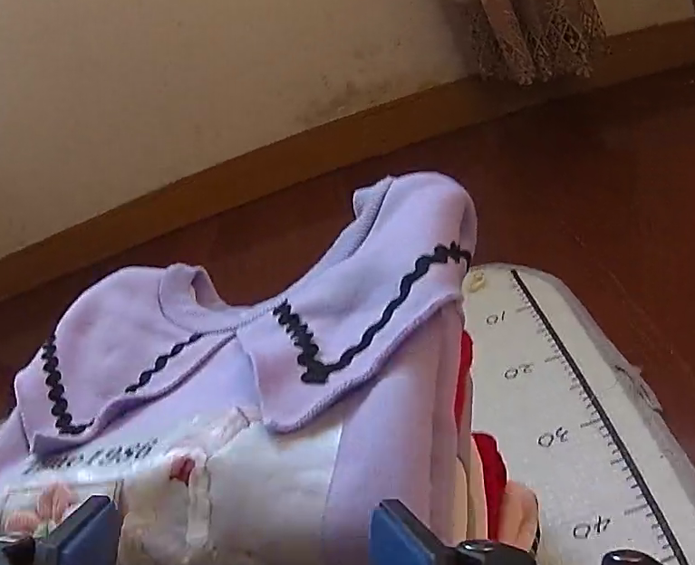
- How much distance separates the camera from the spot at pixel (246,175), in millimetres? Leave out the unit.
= 1359
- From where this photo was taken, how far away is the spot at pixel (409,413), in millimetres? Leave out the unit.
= 202
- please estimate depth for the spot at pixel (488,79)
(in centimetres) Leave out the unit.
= 126.6
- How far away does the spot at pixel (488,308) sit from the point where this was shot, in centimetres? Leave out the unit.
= 66.6
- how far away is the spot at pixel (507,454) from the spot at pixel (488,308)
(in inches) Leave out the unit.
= 8.5
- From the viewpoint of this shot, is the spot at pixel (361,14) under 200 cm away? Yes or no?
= yes
